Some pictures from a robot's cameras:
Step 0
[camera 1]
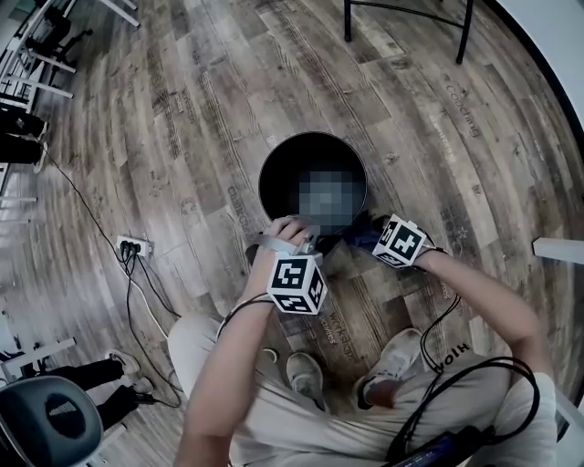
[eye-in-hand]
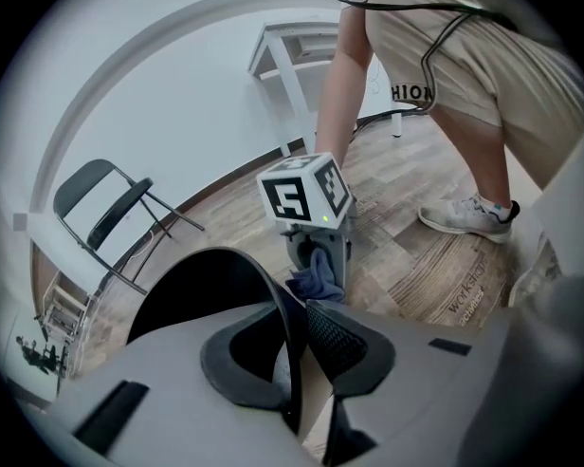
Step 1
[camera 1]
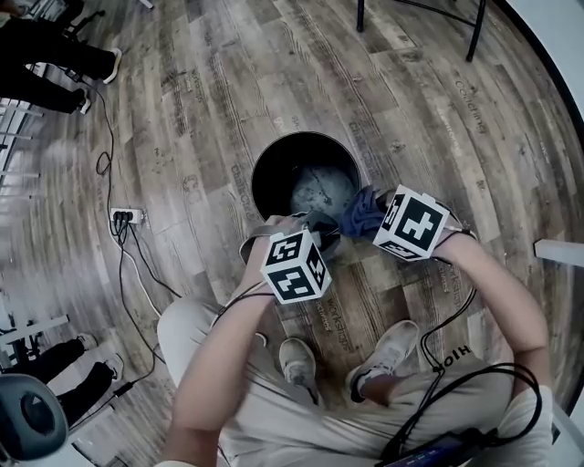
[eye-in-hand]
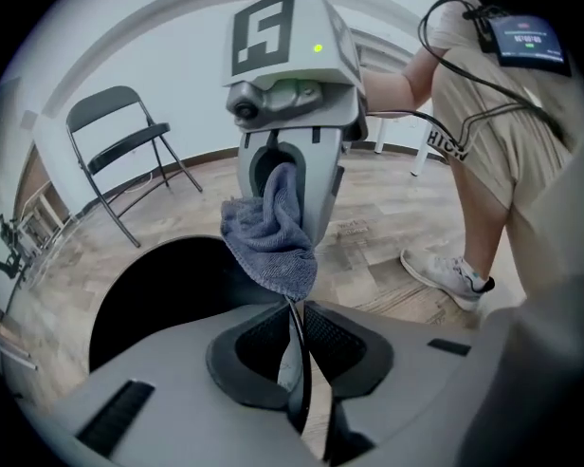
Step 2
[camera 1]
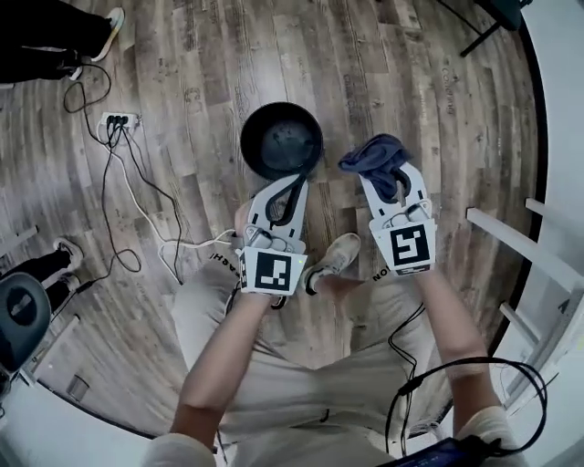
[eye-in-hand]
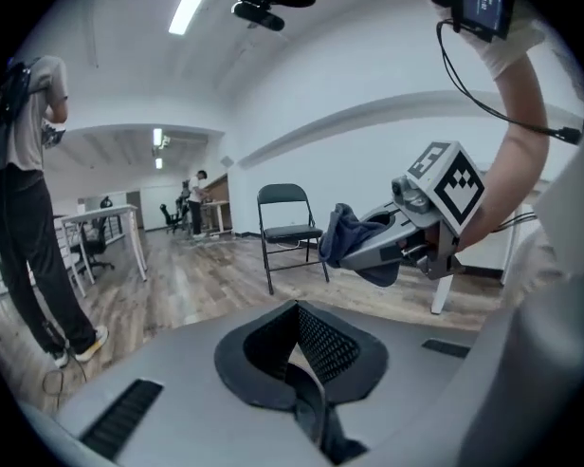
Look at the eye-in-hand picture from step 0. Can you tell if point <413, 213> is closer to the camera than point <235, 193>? yes
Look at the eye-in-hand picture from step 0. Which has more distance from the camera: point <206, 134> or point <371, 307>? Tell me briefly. Probably point <206, 134>.
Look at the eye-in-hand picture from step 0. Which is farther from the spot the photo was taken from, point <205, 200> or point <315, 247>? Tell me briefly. Point <205, 200> is farther.
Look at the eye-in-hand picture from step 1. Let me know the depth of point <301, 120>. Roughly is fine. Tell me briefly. It's 8 centimeters away.
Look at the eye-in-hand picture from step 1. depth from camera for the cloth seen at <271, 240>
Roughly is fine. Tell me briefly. Somewhere near 10 centimeters.
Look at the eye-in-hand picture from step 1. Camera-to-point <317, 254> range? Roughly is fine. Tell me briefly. It's roughly 41 centimeters from the lens.
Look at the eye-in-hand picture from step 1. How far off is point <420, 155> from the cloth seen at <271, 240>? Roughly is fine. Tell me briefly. Best guess: 126 centimeters.
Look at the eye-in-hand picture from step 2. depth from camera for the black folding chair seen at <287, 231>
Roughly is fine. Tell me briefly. Around 98 centimeters.
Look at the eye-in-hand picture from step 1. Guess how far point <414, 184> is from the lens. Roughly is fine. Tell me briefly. That's 71 centimeters.
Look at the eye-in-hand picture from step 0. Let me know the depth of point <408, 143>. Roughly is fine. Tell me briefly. Somewhere near 66 centimeters.
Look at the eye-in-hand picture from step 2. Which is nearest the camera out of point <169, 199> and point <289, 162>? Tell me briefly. Point <289, 162> is in front.
